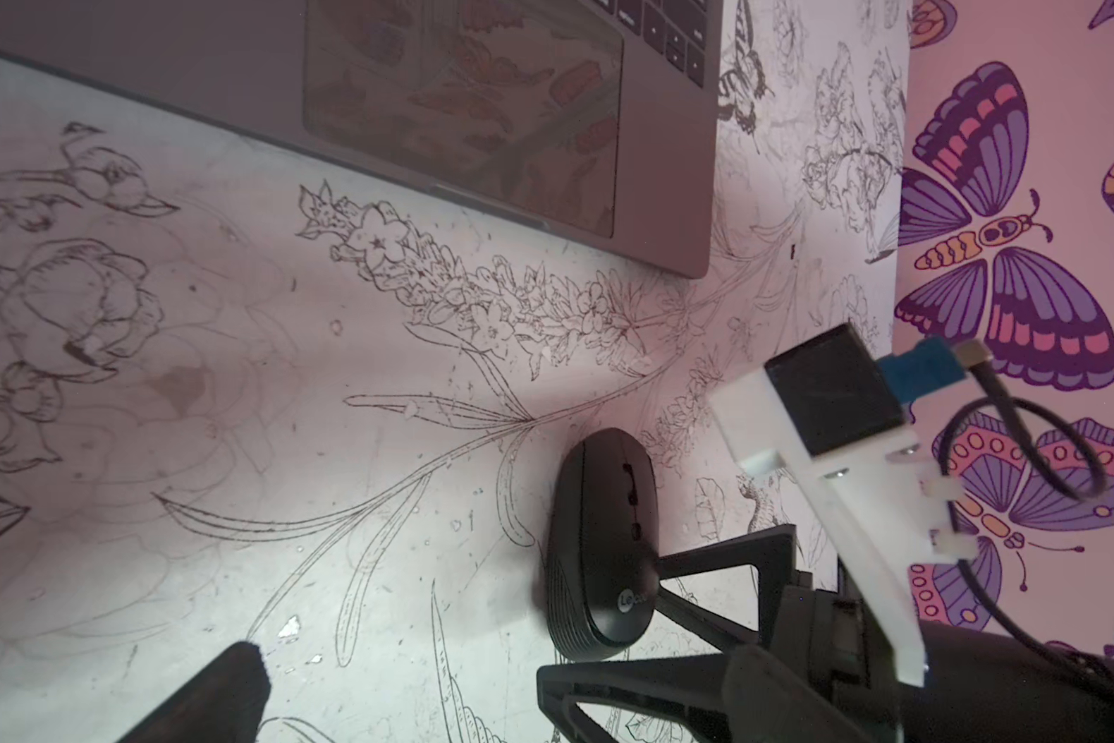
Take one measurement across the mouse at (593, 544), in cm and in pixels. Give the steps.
Real size ≈ 5.0 cm
Endpoints: (543, 546), (654, 543)
Size in pixels = √((654 − 543)² + (546 − 543)²) = 111 px
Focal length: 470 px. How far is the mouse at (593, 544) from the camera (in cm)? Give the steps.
Distance = focal length × real size / size in pixels = 470 × 5.0 / 111 = 21.2 cm
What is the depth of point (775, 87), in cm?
32.7
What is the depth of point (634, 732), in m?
0.266
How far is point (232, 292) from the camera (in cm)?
13.5
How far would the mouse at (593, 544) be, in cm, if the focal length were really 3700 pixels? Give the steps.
Distance = focal length × real size / size in pixels = 3700 × 5.0 / 111 = 166.7 cm
